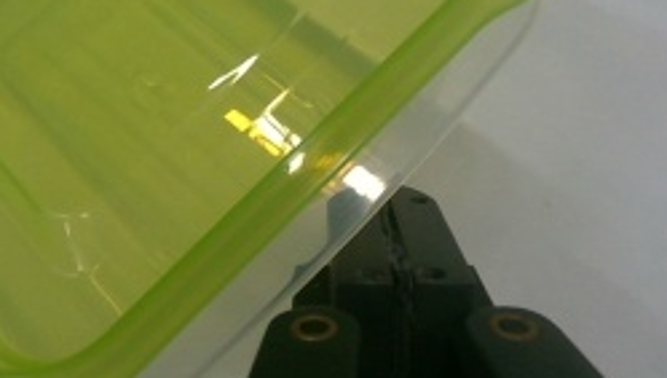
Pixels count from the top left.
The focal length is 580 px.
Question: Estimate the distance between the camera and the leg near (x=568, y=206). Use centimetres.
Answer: I can't find the leg in this picture.

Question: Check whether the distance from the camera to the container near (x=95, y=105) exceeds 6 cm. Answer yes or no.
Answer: yes

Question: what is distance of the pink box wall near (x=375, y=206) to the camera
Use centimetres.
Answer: I don't see any pink box wall in this image.

